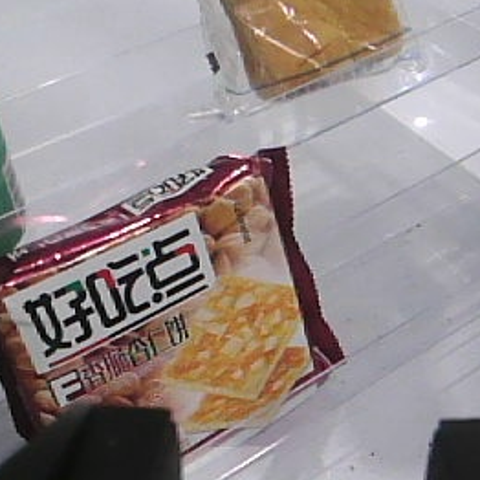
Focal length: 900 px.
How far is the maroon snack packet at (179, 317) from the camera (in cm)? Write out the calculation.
Actual size ≈ 13.7 cm
Endpoints: (8, 398), (305, 258)
Apparent size = √((305 - 8)² + (398 - 258)²) = 328 px
Distance = focal length · actual size / apparent size = 900 · 13.7 / 328 = 37.6 cm
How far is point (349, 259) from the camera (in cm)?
51.1
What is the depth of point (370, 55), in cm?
43.1
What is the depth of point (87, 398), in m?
0.354
